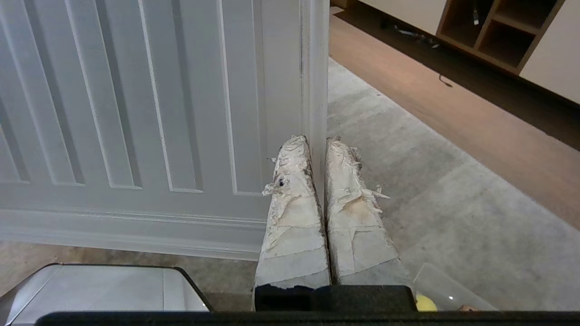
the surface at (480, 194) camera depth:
33.7in.
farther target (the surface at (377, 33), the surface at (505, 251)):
The surface at (377, 33).
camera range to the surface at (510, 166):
36.5in.
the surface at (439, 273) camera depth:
27.2in.
